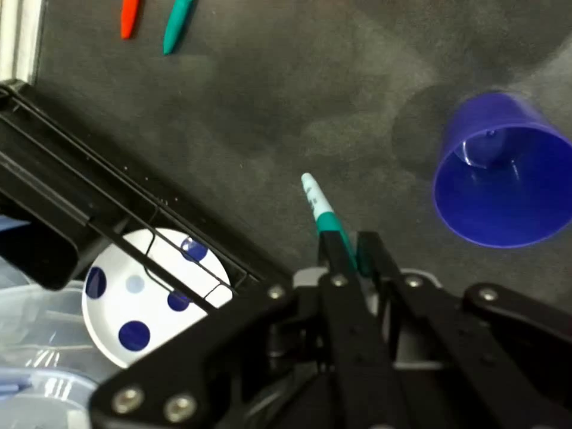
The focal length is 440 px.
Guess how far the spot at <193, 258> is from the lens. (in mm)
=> Somewhere near 410 mm.
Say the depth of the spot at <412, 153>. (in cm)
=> Somewhere near 36.1 cm.
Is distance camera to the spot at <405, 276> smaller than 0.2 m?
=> yes
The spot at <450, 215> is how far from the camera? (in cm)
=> It's roughly 28.3 cm from the lens.
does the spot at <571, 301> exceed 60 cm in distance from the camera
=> no
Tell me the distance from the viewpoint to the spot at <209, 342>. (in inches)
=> Approximately 3.8 in.
